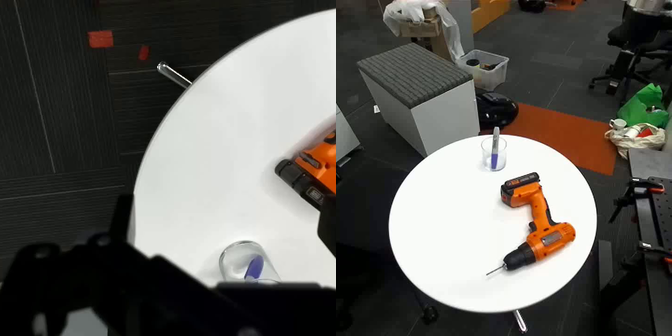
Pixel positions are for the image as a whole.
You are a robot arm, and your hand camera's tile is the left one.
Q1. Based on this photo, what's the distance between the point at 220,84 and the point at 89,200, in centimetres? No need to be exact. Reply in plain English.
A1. The distance from the point at 220,84 to the point at 89,200 is 91 cm.

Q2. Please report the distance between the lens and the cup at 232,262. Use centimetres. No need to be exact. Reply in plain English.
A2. In camera coordinates, the cup at 232,262 has a depth of 54 cm.

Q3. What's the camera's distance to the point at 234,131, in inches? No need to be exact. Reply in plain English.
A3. The point at 234,131 is at a depth of 18 in.

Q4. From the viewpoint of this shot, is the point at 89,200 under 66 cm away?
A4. no

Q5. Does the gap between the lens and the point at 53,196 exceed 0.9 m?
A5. yes

